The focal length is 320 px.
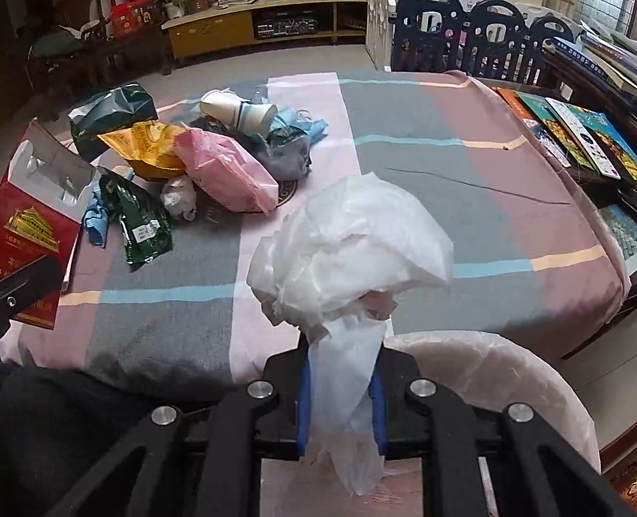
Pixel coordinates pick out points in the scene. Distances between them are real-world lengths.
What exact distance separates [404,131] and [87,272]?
1.430ft

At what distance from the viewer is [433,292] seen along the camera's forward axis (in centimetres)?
25.9

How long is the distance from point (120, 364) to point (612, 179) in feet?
2.037

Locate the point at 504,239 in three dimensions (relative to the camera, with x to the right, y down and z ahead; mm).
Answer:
(188, -18, 287)

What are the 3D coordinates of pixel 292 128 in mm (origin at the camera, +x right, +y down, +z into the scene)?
(-28, -133, 311)

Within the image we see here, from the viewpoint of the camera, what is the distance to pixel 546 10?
1.431 m

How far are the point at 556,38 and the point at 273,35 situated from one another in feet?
6.347

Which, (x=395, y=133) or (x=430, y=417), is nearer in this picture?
(x=430, y=417)

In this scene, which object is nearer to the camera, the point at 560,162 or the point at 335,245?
the point at 335,245

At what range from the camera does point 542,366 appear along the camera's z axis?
0.198m

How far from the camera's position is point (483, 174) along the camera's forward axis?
1.140 ft

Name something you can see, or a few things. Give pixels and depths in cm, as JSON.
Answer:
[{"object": "pink bag", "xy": [227, 171], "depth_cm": 27.6}, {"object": "crumpled white tissue wad", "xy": [352, 253], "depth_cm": 9.6}]

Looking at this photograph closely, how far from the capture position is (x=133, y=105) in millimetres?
426

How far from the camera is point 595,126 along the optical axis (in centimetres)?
39.7

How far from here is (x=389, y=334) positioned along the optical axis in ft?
0.791

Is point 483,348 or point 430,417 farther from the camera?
point 483,348

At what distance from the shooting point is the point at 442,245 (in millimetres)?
106

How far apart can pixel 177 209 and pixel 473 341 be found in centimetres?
30.2
